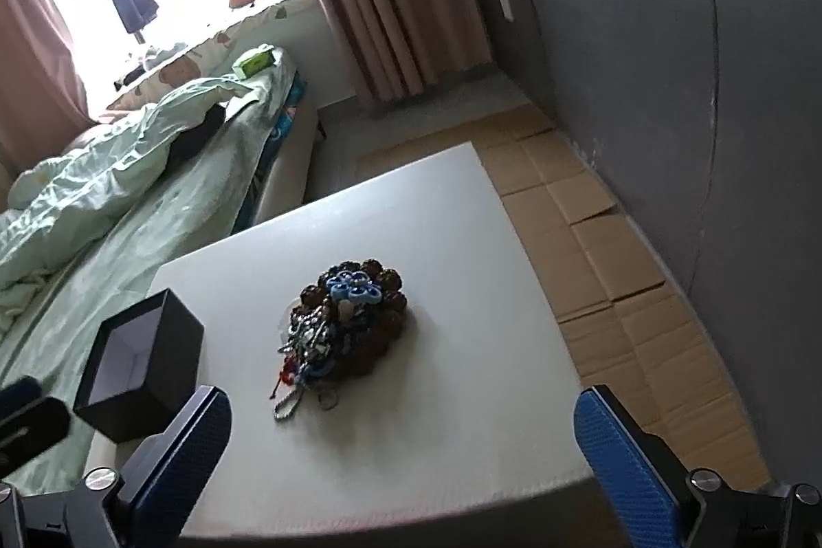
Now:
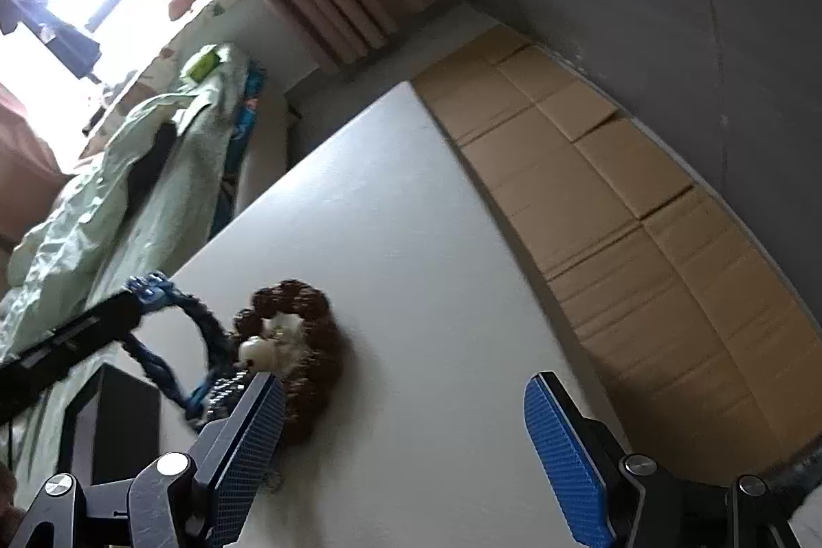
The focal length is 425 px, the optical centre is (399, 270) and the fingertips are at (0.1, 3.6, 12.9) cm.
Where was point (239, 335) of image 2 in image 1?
[322, 290]
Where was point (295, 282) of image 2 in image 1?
[377, 263]
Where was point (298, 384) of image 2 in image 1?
[373, 332]
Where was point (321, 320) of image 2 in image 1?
[398, 291]
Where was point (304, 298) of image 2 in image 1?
[386, 274]
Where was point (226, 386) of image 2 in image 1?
[311, 325]
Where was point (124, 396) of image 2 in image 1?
[178, 323]
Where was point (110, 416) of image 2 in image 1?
[166, 336]
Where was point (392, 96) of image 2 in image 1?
[459, 149]
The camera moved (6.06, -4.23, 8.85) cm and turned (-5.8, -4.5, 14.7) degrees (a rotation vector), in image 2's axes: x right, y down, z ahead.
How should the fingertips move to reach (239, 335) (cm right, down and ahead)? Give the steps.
Match in image 1: (322, 290)
Lens distortion: too large to triangulate
Estimated depth ~ 23.3 cm
Right of the camera ~ -9.3 cm
Down from the camera ~ 3.7 cm
From the fingertips = (right, down, depth) - fingertips = (-9.3, 3.7, 23.3) - (0.1, 3.6, 12.9) = (-9.4, 0.1, 10.4) cm
Between the fingers? no
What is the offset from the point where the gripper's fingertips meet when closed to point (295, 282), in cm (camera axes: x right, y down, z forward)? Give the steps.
Match in image 1: (377, 263)
Lens distortion: small
With the camera's turn undone = (377, 263) rotated by (5.8, 4.5, -14.7) degrees = (403, 222)
Disparity in x = 403 - 295 = 108 px
Pixels from centre = 403 - 399 = 4 px
Depth = (focal length * move right - pixels from centre * move ahead) / disparity = (425 * 6.06 - 4 * 8.85) / 108 = (2575.5 - 35.4) / 108 = 2540.1 / 108 = 23.5 cm
Right of the camera ~ -5.9 cm
Down from the camera ~ 0.7 cm
From the fingertips = (right, down, depth) - fingertips = (-5.9, 0.7, 23.5) - (0.1, 3.6, 12.9) = (-6.0, -2.9, 10.6) cm
Between the fingers? no
